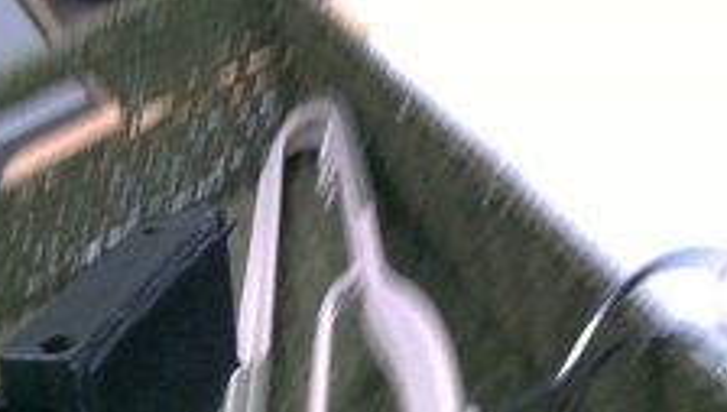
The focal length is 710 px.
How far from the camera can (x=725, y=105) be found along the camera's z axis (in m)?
0.351

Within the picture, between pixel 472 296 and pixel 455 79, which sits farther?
pixel 455 79

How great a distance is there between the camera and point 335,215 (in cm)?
36.1

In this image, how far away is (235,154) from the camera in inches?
15.00

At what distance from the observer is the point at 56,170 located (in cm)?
33.6

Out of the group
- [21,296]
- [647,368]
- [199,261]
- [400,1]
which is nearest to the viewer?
[199,261]

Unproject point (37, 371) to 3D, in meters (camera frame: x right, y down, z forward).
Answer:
(-0.029, 0.015, 0.066)

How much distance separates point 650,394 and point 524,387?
93mm

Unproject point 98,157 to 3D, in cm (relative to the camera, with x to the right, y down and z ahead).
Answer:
(-12.3, -2.3, 34.3)

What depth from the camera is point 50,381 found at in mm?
66

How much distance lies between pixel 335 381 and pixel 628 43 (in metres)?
0.257

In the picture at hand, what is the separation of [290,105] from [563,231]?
0.744 feet

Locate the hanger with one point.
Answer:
[394,351]

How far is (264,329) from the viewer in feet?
1.053

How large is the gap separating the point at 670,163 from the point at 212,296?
29.8 centimetres

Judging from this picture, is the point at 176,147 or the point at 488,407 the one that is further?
the point at 176,147

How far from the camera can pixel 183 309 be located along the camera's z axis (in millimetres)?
84

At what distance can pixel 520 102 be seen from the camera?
38.8 centimetres
